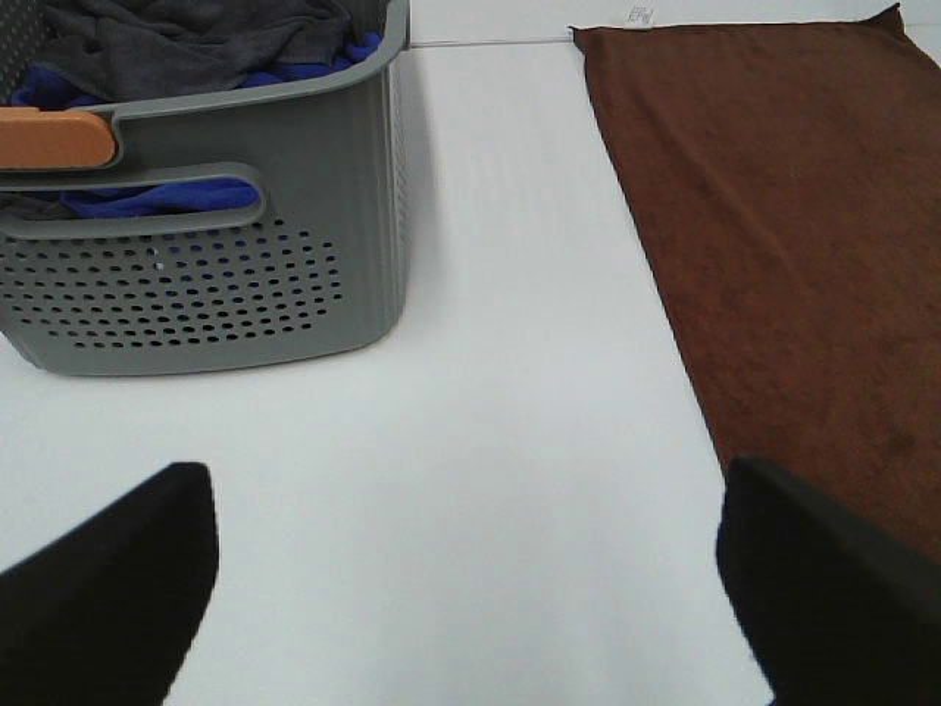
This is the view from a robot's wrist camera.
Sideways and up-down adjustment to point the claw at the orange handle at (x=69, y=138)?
left: 6.1 inches, up: 1.5 inches
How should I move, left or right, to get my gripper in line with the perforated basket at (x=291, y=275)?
left
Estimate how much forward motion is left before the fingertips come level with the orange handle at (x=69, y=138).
~7.7 inches
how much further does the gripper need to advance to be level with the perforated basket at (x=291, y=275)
~10.5 inches
